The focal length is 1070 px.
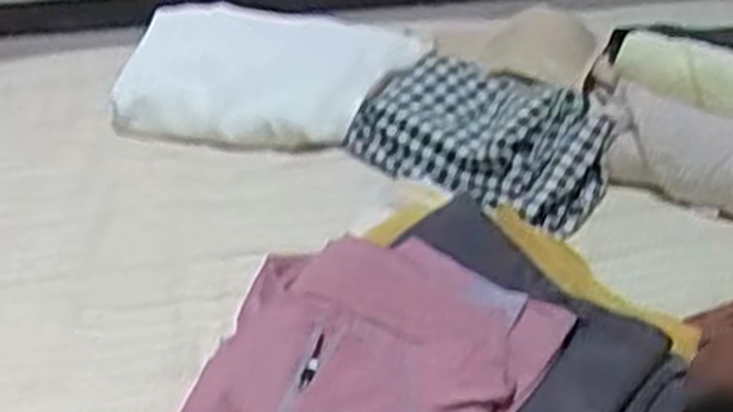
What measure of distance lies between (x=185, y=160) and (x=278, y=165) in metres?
0.09

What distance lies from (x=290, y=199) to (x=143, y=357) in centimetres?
21.7

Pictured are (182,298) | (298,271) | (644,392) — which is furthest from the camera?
(182,298)

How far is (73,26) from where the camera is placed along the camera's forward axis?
6.977 feet

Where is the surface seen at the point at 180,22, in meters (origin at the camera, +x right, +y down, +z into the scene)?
(-0.193, -0.190, 1.125)

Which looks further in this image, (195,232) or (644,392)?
(195,232)

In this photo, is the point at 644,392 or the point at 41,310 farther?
the point at 41,310

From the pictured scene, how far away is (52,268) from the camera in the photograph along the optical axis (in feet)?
3.02

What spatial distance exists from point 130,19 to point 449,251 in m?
1.46

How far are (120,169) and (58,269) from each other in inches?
6.54

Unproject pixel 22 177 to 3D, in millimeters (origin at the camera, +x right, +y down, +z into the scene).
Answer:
(-335, -28, 1062)

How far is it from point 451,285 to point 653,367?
0.488 feet

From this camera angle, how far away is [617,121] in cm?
92.1

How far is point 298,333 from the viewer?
70.0cm

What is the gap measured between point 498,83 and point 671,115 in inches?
6.30

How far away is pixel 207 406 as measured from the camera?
70.3 cm

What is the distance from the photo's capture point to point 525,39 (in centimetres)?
110.7

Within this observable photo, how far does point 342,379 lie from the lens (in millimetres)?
680

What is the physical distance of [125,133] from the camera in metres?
1.10

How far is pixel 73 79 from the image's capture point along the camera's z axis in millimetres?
1203

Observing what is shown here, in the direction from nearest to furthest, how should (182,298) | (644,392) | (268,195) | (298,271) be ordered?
(644,392) → (298,271) → (182,298) → (268,195)

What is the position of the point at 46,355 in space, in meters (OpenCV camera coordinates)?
(-0.247, 0.116, 0.840)
